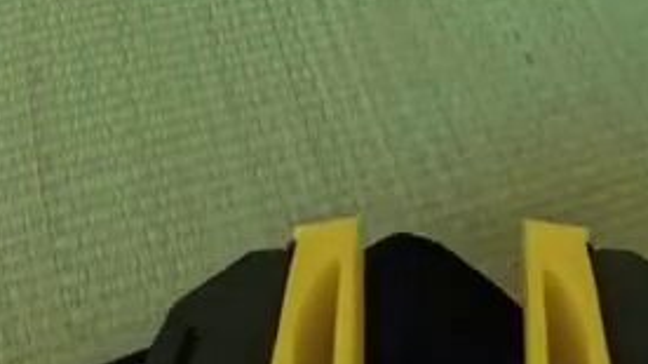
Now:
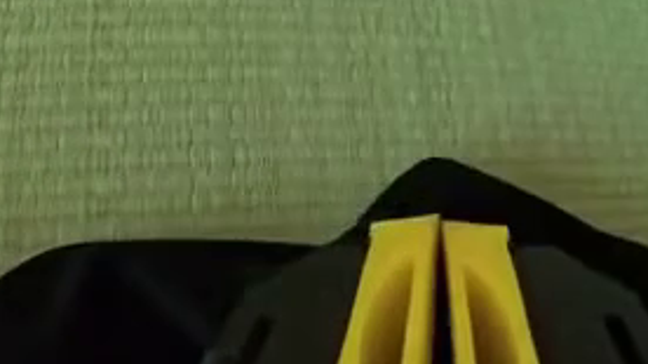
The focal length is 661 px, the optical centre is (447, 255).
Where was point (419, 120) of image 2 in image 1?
[321, 197]
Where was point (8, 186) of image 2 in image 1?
[5, 332]
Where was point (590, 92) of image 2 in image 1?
[471, 131]
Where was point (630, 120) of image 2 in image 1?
[513, 146]
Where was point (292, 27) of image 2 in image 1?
[201, 147]
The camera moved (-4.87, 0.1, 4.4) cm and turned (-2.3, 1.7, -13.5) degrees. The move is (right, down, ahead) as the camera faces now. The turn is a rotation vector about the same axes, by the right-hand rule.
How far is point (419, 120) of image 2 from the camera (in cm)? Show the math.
In image 1: (321, 197)
Lens distortion: small
With the camera's turn undone = (321, 197) rotated by (2.3, -1.7, 13.5) degrees = (320, 139)
Shift in x = 320 − 419 = -99 px
Pixels from centre = 320 − 447 = -127 px
Depth = (focal length × move right − pixels from centre × move ahead) ÷ shift = (661 × (-4.87) − (-127) × 4.4) ÷ (-99) = (-3219.07 − (-558.8)) ÷ (-99) = -2660.27 ÷ (-99) = 26.9 cm
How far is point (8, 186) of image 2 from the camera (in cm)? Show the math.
In image 1: (5, 332)
Lens distortion: too large to triangulate
Estimated depth ≈ 20.5 cm
